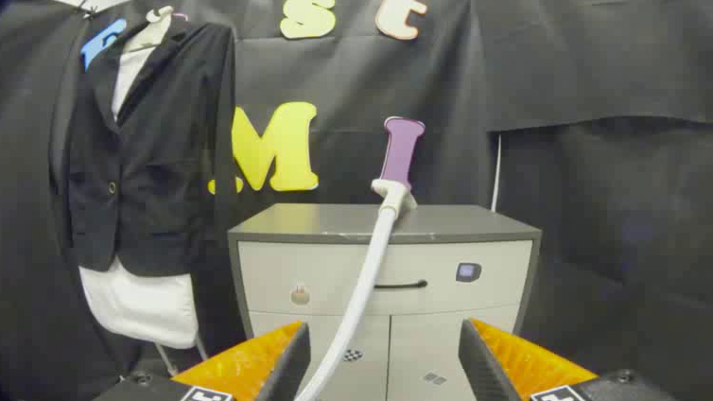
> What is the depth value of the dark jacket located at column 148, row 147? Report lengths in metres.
0.490 metres.
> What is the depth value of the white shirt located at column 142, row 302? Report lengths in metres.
0.517 metres.
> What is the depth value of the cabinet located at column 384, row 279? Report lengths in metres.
0.446 metres.
